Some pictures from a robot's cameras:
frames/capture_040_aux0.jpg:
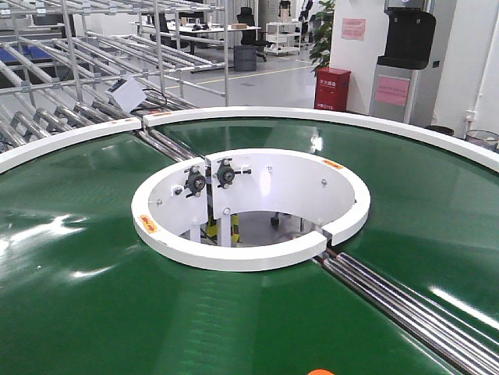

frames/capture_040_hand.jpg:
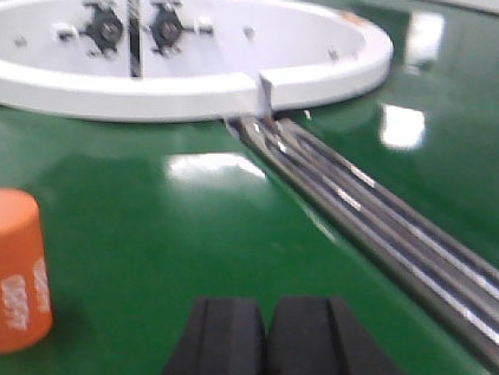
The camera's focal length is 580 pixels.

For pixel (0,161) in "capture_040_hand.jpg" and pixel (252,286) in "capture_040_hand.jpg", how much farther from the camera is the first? 137 millimetres
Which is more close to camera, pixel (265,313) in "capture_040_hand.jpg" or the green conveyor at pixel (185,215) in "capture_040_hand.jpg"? pixel (265,313) in "capture_040_hand.jpg"
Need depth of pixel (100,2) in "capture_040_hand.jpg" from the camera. 1024 millimetres
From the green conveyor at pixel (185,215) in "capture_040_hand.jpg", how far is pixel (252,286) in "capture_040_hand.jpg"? 102 millimetres
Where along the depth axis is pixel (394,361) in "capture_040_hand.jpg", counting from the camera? 331 millimetres
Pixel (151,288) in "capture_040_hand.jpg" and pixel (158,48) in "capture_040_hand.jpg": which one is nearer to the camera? pixel (151,288) in "capture_040_hand.jpg"
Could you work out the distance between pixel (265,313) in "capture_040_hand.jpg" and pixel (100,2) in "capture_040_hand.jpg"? 811 millimetres
